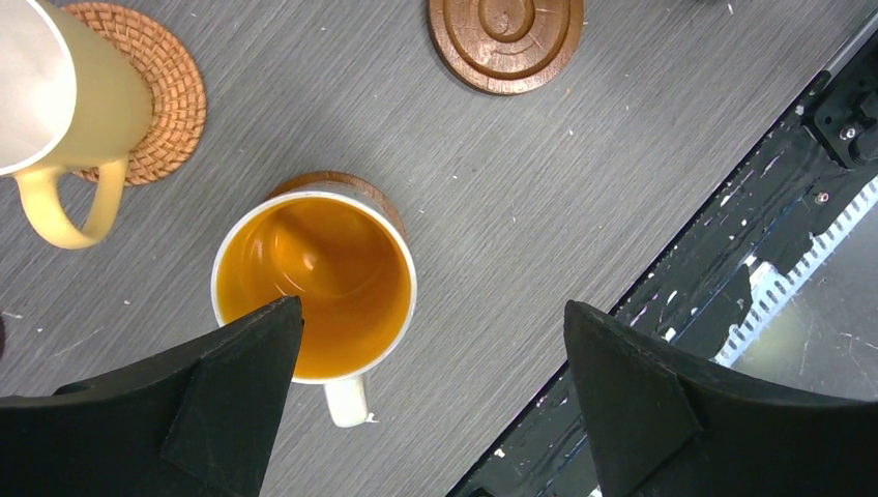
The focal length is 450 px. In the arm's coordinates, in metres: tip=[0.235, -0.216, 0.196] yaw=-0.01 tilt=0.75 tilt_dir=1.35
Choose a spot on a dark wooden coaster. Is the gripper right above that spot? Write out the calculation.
Dark wooden coaster: pixel (507, 40)
Going straight down, the gripper lands at: (411, 274)
Gap right in the image ≈ 0.085 m
Gap up in the image ≈ 0.138 m
Image right, in the arm's axes = (cos(yaw), sin(yaw)) = (cos(-0.01), sin(-0.01)) = (1.000, -0.010)
Image up, in the arm's axes = (-sin(yaw), cos(yaw)) = (0.010, 1.000)
Move = gap right · image right + gap up · image up = 0.085 · (1.000, -0.010) + 0.138 · (0.010, 1.000) = (0.086, 0.137) m
Target = tip + move = (0.235, -0.216) + (0.086, 0.137) = (0.321, -0.079) m
Distance to move = √(0.086² + 0.137²) = 0.162 m
Lined up (within 0.02 m)? 0.162 ≥ 0.02, so no
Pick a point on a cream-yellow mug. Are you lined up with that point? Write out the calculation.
Cream-yellow mug: pixel (75, 92)
Going straight down, the gripper lands at: (411, 274)
Gap right in the image ≈ -0.134 m
Gap up in the image ≈ 0.078 m
Image right, in the arm's axes = (cos(yaw), sin(yaw)) = (cos(-0.01), sin(-0.01)) = (1.000, -0.010)
Image up, in the arm's axes = (-sin(yaw), cos(yaw)) = (0.010, 1.000)
Move = gap right · image right + gap up · image up = -0.134 · (1.000, -0.010) + 0.078 · (0.010, 1.000) = (-0.133, 0.079) m
Target = tip + move = (0.235, -0.216) + (-0.133, 0.079) = (0.102, -0.137) m
Distance to move = √((-0.133)² + 0.079²) = 0.155 m
Lined up (within 0.02 m)? 0.155 ≥ 0.02, so no
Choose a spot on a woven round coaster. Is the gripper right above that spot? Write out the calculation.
Woven round coaster: pixel (156, 54)
Going straight down, the gripper lands at: (411, 274)
Gap right in the image ≈ -0.140 m
Gap up in the image ≈ 0.121 m
Image right, in the arm's axes = (cos(yaw), sin(yaw)) = (cos(-0.01), sin(-0.01)) = (1.000, -0.010)
Image up, in the arm's axes = (-sin(yaw), cos(yaw)) = (0.010, 1.000)
Move = gap right · image right + gap up · image up = -0.140 · (1.000, -0.010) + 0.121 · (0.010, 1.000) = (-0.139, 0.122) m
Target = tip + move = (0.235, -0.216) + (-0.139, 0.122) = (0.096, -0.094) m
Distance to move = √((-0.139)² + 0.122²) = 0.185 m
Lined up (within 0.02 m)? 0.185 ≥ 0.02, so no
